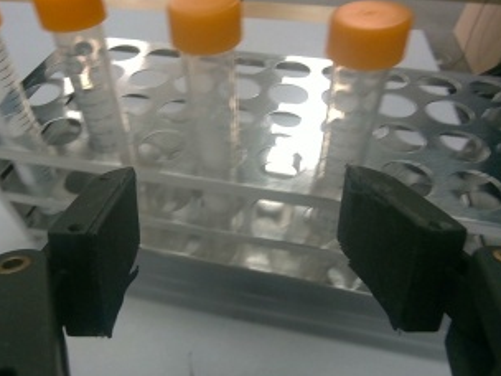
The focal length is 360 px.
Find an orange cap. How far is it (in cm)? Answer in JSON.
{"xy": [369, 23], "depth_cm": 9.0}
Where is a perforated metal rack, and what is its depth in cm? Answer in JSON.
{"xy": [460, 142], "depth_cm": 14.9}
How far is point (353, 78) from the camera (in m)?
0.100
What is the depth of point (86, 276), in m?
0.072
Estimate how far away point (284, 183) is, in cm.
13.0
